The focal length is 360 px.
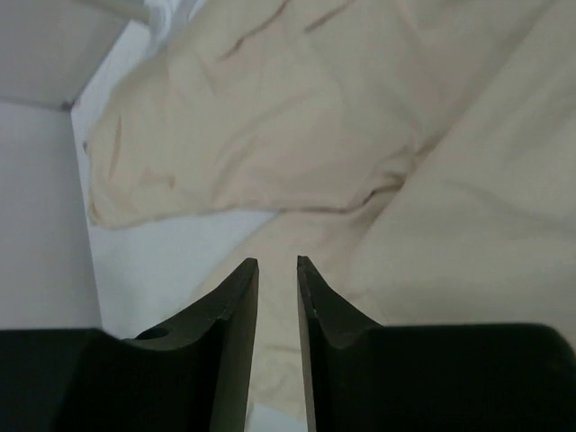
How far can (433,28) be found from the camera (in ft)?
0.878

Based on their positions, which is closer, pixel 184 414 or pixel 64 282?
pixel 184 414

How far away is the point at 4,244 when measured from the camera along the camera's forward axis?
698 mm

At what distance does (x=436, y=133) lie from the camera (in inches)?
10.57

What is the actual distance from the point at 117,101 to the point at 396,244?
0.543 meters

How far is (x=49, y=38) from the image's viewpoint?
608 mm

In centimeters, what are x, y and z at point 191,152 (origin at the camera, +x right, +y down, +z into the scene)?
(-13.3, -8.9, 48.2)

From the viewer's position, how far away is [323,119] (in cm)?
33.6

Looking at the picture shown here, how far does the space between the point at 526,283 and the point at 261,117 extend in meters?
0.290

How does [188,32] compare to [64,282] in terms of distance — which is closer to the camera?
[188,32]

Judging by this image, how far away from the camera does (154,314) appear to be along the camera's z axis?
0.572 m

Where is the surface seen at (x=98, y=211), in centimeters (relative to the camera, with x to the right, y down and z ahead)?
(-37.3, -1.3, 69.0)

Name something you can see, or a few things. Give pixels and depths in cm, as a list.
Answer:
- fabric (296, 117): 35.8 cm

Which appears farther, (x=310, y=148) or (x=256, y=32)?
(x=256, y=32)

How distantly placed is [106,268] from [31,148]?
0.340 meters

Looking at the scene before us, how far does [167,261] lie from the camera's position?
0.536 m

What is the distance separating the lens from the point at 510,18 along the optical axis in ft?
0.770

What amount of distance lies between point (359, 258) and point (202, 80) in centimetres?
32.5
